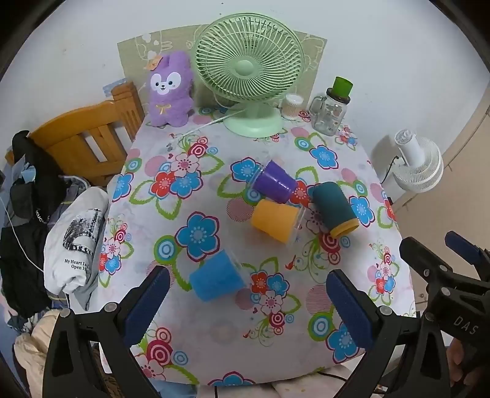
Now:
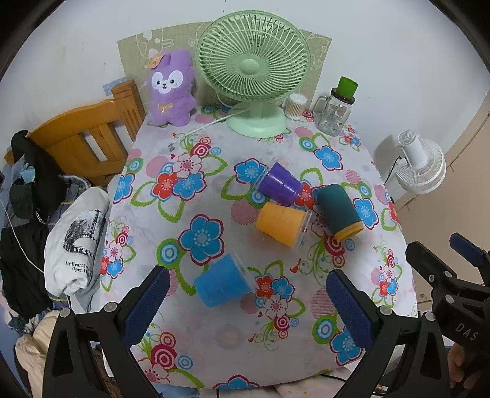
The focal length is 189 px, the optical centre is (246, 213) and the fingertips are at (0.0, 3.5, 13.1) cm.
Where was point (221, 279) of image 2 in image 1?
[216, 274]
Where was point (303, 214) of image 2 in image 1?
[297, 211]
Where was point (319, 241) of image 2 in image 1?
[314, 238]
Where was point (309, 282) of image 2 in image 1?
[304, 278]
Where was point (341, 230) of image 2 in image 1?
[336, 227]
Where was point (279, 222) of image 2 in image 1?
[274, 219]
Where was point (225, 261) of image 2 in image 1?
[220, 257]
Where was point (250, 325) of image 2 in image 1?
[245, 321]
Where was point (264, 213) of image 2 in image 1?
[259, 211]
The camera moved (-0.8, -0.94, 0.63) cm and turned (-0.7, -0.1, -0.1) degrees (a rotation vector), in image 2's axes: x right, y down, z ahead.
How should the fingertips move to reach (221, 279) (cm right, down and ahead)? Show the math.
In image 1: (216, 274)
Lens distortion: small
With the camera's turn undone = (216, 274) rotated by (0.7, 0.1, 0.1) degrees = (216, 271)
Parallax in y = 271 − 279 = -8 px, too small to triangulate
Estimated depth ≈ 24.9 cm
Right of the camera ≈ -3.6 cm
Down from the camera ≈ 9.2 cm
From the fingertips = (right, down, depth) − fingertips = (-3.6, 9.2, 24.9) − (0.0, 3.5, 13.1) = (-3.6, 5.7, 11.8) cm
Between the fingers? no
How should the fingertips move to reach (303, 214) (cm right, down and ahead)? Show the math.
In image 1: (297, 211)
Lens distortion: small
With the camera's turn undone = (297, 211) rotated by (0.7, 0.1, 0.1) degrees = (297, 209)
Parallax in x = 297 − 303 = -6 px, too small to triangulate
Estimated depth ≈ 29.6 cm
Right of the camera ≈ 9.1 cm
Down from the camera ≈ 0.2 cm
From the fingertips = (right, down, depth) − fingertips = (9.1, 0.2, 29.6) − (0.0, 3.5, 13.1) = (9.1, -3.3, 16.5) cm
Between the fingers? no
